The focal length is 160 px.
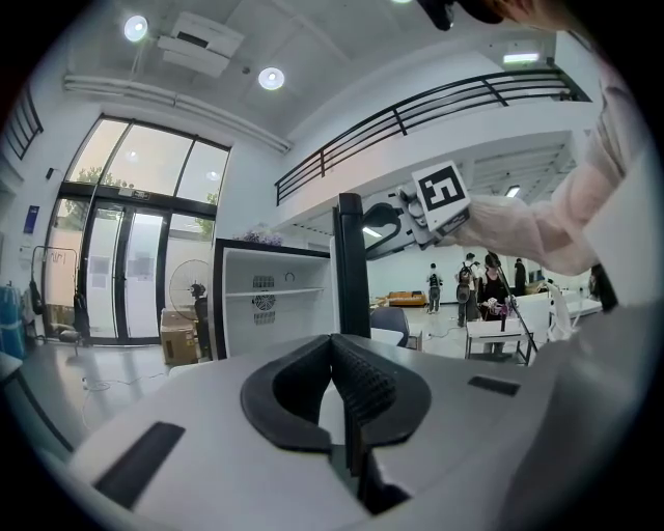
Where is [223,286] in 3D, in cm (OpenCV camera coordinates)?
(-25.7, 6.5, 33.2)

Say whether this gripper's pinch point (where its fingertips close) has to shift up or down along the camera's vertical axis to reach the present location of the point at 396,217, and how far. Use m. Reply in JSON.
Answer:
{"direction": "up", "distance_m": 0.122}

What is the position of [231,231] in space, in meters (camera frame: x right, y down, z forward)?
(-2.051, -0.587, 2.922)

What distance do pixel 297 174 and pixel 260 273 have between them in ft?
11.094

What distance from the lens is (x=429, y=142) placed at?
1432mm

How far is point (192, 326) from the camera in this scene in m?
1.830

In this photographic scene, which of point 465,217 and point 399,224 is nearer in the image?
point 465,217

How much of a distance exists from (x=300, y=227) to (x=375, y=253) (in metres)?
4.307

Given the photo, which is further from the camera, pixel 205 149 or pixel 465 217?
pixel 205 149

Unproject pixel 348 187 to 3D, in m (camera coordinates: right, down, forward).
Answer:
(0.264, -1.086, 2.197)

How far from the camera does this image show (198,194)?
8.371ft

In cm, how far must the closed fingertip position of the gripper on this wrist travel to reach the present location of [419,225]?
18.6

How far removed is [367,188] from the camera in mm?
2155

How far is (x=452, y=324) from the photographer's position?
3388mm

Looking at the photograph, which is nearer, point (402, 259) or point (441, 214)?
point (441, 214)

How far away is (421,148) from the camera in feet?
4.907

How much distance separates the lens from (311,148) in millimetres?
3164

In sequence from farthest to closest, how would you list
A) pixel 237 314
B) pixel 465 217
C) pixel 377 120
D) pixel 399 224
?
pixel 377 120 > pixel 237 314 > pixel 399 224 > pixel 465 217

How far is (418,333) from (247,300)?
1.743 metres

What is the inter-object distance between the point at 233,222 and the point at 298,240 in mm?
1744

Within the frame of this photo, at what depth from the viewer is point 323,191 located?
100.47 inches

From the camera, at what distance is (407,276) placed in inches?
251.77

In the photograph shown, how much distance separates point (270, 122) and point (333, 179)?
10.100ft

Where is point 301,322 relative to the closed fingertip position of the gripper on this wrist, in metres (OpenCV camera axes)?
(-0.143, 0.237, 0.583)

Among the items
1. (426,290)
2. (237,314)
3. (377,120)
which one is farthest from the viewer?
(426,290)

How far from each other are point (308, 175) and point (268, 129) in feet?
6.988

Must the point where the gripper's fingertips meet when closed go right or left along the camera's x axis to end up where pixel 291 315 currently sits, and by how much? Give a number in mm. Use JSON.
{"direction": "left", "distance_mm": 184}
